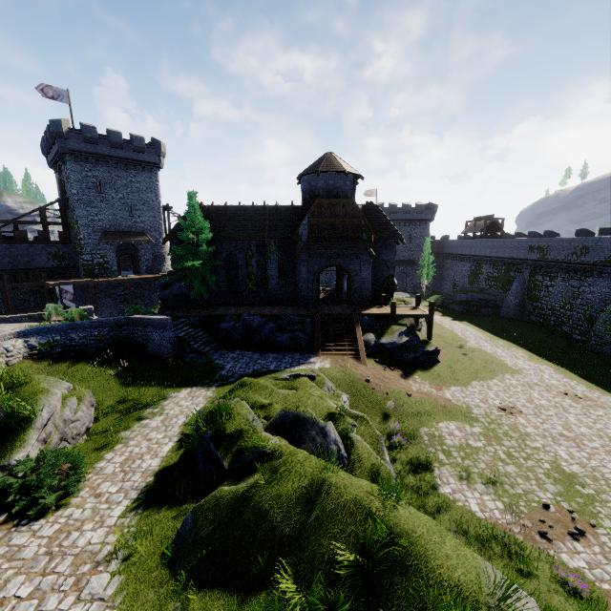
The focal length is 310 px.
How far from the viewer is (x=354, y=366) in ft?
65.0

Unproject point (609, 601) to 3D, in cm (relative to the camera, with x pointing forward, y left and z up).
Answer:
(823, -820, -799)

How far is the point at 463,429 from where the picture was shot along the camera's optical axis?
625 inches

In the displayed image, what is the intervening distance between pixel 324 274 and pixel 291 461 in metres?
58.1

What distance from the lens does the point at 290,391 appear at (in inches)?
555

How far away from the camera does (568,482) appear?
12352 millimetres

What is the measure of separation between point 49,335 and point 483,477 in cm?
2431

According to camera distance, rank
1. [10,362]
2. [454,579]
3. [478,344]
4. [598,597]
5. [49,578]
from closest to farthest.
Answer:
[454,579] < [49,578] < [598,597] < [10,362] < [478,344]

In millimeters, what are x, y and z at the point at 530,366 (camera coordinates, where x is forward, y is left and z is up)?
(24047, -17697, -4772)

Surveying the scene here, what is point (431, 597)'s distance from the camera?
17.6 feet

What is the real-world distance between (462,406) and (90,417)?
18.9 metres

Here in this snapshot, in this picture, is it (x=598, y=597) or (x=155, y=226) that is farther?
(x=155, y=226)

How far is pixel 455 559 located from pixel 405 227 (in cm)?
5936

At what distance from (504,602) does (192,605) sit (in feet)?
18.6

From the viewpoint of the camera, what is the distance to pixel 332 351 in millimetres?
21250

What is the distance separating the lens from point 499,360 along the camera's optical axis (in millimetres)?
25203

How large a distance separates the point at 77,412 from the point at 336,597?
11.2 metres

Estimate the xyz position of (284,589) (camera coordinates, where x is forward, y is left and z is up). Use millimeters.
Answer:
(5441, 383, -5059)

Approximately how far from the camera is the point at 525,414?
17.2 m

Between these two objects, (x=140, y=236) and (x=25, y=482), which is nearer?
(x=25, y=482)

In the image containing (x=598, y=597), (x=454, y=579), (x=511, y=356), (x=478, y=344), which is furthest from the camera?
(x=478, y=344)

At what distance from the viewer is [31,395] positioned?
10.3 metres

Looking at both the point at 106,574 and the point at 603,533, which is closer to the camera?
the point at 106,574
